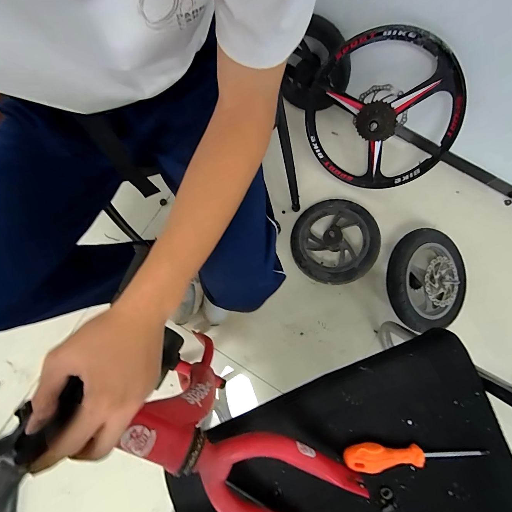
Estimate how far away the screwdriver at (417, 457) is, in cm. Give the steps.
Opposite edges: (342, 454), (487, 454)
Actual span across the line of sight ≈ 19.5 cm
Span in pixels = 487 − 342 = 145 px
Focal length ≈ 280 px
Distance from the camera = focal length × actual span / span in pixels = 280 × 19.5 / 145 = 37.7 cm
